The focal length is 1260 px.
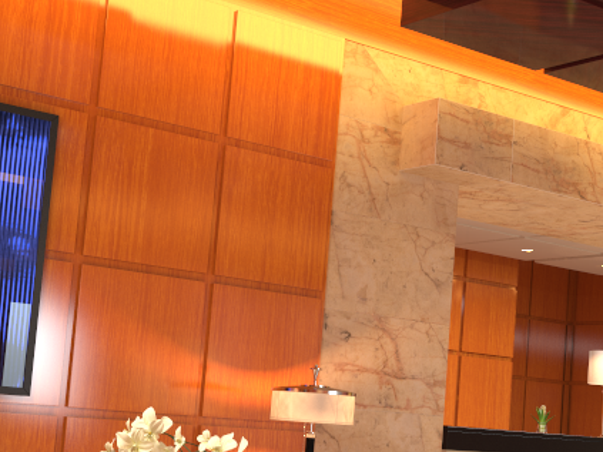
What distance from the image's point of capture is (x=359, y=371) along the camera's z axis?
7792 millimetres

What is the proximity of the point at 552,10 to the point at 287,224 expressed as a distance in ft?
6.73

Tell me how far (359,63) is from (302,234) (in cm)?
120

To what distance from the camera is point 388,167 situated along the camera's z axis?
317 inches

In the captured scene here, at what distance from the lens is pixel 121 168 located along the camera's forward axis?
22.8ft

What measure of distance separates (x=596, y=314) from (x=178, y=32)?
10.5 metres

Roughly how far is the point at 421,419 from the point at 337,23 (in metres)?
2.56

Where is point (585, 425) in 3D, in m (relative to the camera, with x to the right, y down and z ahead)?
(3.71, 2.61, 16.22)

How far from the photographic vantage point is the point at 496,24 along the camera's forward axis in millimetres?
6773

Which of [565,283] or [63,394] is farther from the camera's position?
[565,283]

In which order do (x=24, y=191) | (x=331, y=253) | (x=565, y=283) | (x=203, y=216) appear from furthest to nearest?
(x=565, y=283) > (x=331, y=253) > (x=203, y=216) > (x=24, y=191)

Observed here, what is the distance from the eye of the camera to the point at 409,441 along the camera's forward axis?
797 cm

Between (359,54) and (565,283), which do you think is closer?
(359,54)

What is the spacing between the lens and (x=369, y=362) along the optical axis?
25.7 ft

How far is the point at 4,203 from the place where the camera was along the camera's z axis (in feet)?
21.3

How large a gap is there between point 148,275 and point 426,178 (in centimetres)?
215

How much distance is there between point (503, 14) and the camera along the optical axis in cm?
660

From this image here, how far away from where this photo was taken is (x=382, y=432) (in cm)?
785

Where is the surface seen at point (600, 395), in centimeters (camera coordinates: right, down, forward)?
(388, 220, 1608)

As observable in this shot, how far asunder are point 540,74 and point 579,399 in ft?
27.7

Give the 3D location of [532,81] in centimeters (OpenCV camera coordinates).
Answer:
(162, -101, 883)

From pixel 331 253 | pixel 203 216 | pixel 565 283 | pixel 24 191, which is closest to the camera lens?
pixel 24 191

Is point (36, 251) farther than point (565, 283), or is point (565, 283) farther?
point (565, 283)
